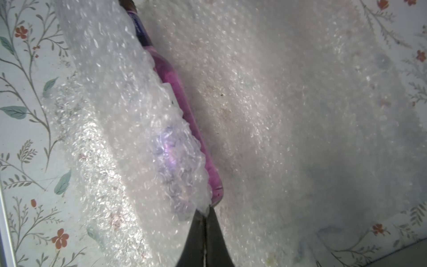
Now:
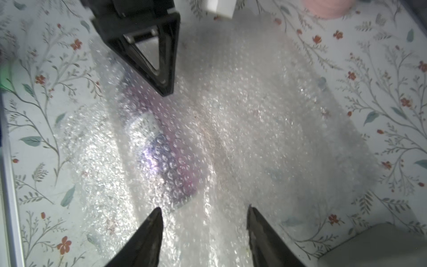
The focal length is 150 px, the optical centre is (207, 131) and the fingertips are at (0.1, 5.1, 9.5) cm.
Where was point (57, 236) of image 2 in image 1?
[52, 228]
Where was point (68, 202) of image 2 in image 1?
[64, 190]
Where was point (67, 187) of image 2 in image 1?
[61, 171]
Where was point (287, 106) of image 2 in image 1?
[340, 89]
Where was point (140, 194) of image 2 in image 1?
[152, 187]
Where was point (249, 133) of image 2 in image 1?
[289, 121]
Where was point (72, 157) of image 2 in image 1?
[66, 135]
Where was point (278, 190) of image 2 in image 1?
[319, 192]
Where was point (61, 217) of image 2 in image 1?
[55, 207]
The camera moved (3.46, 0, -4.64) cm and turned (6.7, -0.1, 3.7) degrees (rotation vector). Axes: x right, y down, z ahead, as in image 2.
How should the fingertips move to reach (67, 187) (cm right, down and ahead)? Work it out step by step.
Match in image 1: (61, 171)
Lens distortion: small, but non-square pixels can throw off triangulation
Depth ≈ 21.0 cm
Right of the camera ≈ -19.6 cm
Down from the camera ≈ 7.3 cm
From the fingertips = (right, down, depth) - fingertips = (-19.6, 7.3, 21.0) - (0.1, 5.1, 9.5) = (-19.7, 2.2, 11.5) cm
Between the fingers? no
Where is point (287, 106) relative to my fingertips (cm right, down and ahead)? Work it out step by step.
Match in image 1: (340, 89)
Lens distortion: small
With the camera's turn undone = (340, 89) rotated by (-6.7, 0.1, -3.7) degrees = (334, 99)
Disparity in x = 334 - 287 = 47 px
Pixels from centre = 334 - 207 = 127 px
Depth = (focal length · move right - pixels from centre · move ahead) / disparity = (150 · 3.46 - 127 · (-4.64)) / 47 = (519 - (-589.28)) / 47 = 1108.28 / 47 = 23.6 cm
Right of the camera ≈ 12.7 cm
Down from the camera ≈ -3.7 cm
From the fingertips = (right, down, depth) - fingertips = (12.7, -3.7, 23.6) - (0.1, 5.1, 9.5) = (12.6, -8.8, 14.1) cm
Between the fingers? no
